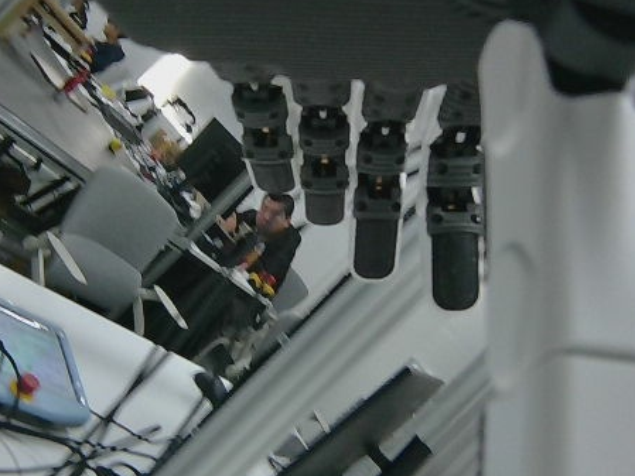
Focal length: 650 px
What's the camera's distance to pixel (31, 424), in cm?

About 77.7cm.

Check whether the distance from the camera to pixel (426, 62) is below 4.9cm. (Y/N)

N.

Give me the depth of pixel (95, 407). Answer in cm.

About 93.2cm.

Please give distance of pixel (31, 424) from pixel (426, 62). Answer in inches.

About 31.8in.

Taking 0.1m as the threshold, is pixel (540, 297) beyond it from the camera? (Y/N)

N.

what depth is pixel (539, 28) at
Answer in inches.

About 2.9in.

